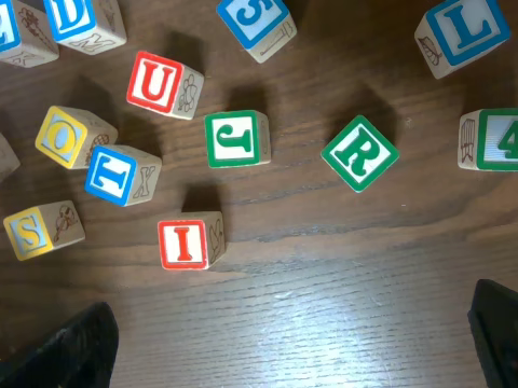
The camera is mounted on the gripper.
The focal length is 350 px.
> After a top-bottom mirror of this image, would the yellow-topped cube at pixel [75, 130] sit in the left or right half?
Left
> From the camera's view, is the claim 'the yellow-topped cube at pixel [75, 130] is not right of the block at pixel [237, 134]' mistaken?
No
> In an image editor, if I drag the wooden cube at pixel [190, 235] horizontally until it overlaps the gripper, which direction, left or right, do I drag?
Right
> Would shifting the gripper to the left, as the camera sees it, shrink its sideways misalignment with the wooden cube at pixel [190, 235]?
Yes
